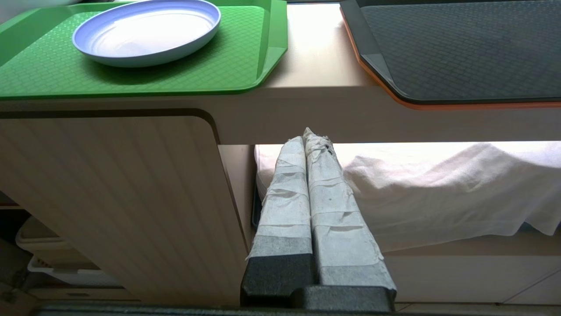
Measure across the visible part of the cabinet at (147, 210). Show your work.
Physical span ≈ 39.5 cm
Edges: (28, 210), (236, 210)
Apparent span = 236 − 28 = 208 px
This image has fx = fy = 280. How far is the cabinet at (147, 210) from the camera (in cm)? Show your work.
Depth = focal length × physical span / apparent span = 280 × 39.5 / 208 = 53.2 cm
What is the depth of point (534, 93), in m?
0.28
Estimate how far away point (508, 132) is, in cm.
35.7
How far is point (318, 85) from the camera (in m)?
0.32
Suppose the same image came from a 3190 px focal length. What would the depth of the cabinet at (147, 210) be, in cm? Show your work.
Depth = focal length × physical span / apparent span = 3190 × 39.5 / 208 = 605.8 cm
